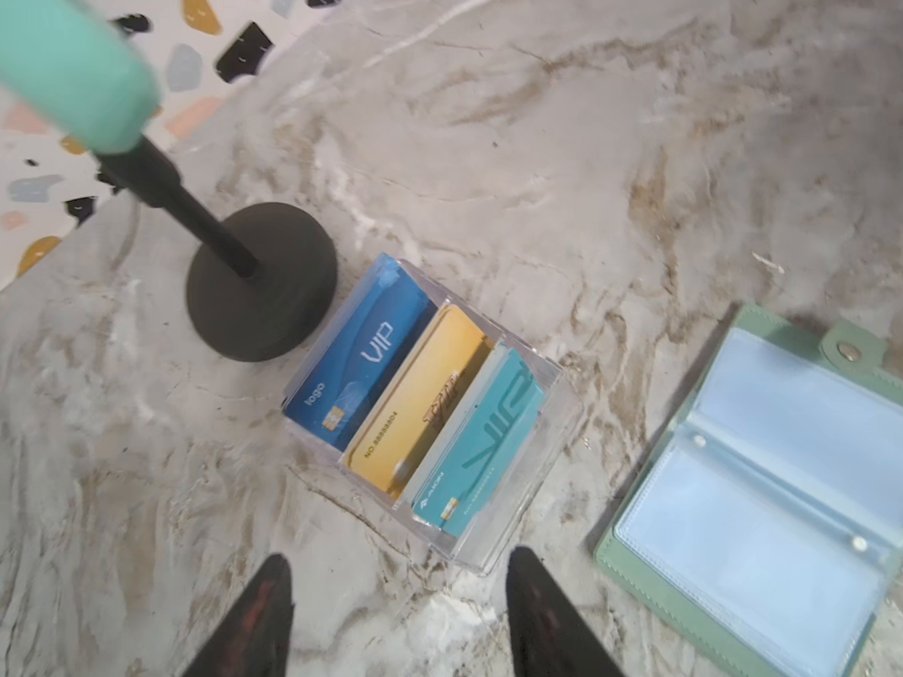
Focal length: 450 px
Prompt: When adding a border on one side to centre the mint-green card holder at <760, 534>, which side gets the border, right or left?
Response: Right

Prompt: If you stood in front of the camera facing into its lens, which hand would be on the side of the mint-green card holder at <760, 534>: left or right?
Response: Left

